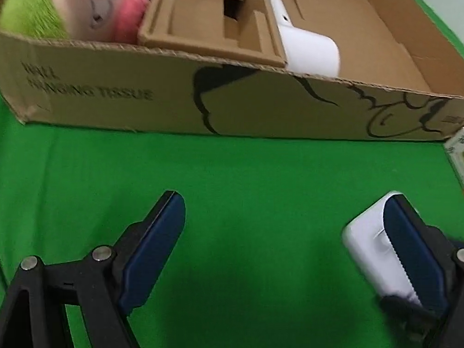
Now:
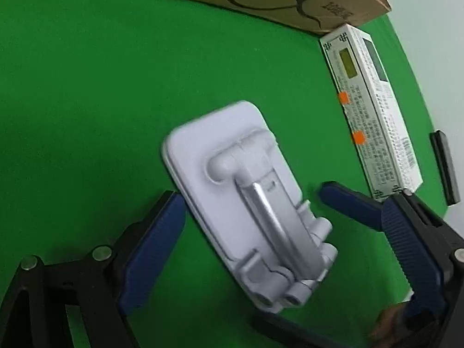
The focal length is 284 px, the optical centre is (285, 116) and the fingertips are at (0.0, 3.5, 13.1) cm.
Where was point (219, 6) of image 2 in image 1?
[361, 140]
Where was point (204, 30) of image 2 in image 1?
[355, 163]
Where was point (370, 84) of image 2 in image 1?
out of view
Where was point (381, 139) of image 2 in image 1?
out of view
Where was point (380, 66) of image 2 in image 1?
out of view
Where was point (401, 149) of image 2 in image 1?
out of view
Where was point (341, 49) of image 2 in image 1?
[462, 151]
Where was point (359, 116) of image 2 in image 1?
out of view
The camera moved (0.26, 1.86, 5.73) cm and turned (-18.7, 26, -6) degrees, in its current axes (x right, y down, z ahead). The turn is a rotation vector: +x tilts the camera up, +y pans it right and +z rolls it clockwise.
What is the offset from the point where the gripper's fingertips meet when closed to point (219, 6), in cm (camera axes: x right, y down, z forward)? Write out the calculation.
Same point in image 1: (361, 140)
Lens distortion: too large to triangulate
Depth ≈ 18.9 cm
Right of the camera ≈ -4.7 cm
Down from the camera ≈ -7.8 cm
Offset = (right, down, depth) − fingertips = (-4.7, -7.8, 18.9) − (0.0, 3.5, 13.1) = (-4.7, -11.3, 5.8) cm
Between the fingers? no
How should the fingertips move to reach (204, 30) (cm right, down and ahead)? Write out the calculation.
Same point in image 1: (355, 163)
Lens distortion: too large to triangulate
Depth ≈ 17.0 cm
Right of the camera ≈ -5.1 cm
Down from the camera ≈ -5.5 cm
Offset = (right, down, depth) − fingertips = (-5.1, -5.5, 17.0) − (0.0, 3.5, 13.1) = (-5.1, -9.0, 3.9) cm
Between the fingers? no
